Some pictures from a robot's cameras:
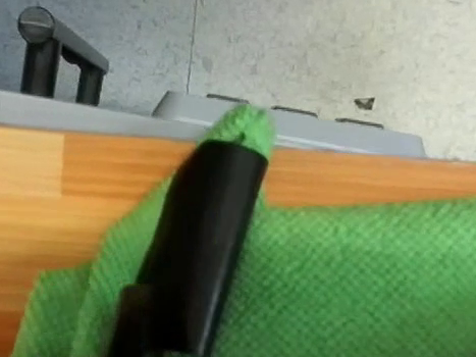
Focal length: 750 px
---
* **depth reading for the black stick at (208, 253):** 16 centimetres
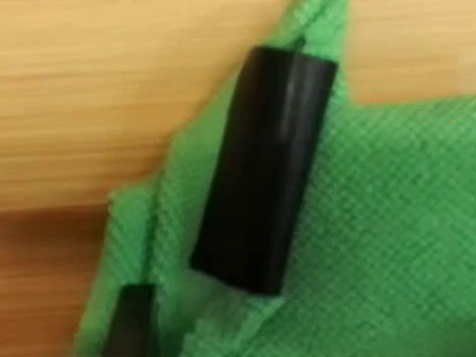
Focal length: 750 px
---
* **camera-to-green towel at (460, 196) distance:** 16 centimetres
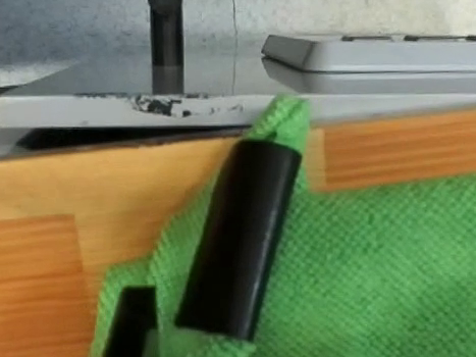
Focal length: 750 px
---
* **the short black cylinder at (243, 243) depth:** 19 centimetres
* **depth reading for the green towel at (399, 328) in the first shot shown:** 17 centimetres
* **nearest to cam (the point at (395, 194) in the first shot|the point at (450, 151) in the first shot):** The point at (395, 194) in the first shot
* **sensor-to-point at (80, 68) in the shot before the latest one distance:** 17 centimetres
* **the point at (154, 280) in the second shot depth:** 16 centimetres
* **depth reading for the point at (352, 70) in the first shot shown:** 77 centimetres
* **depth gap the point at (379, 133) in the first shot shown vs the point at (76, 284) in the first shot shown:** 13 centimetres
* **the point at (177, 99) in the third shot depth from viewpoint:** 22 centimetres
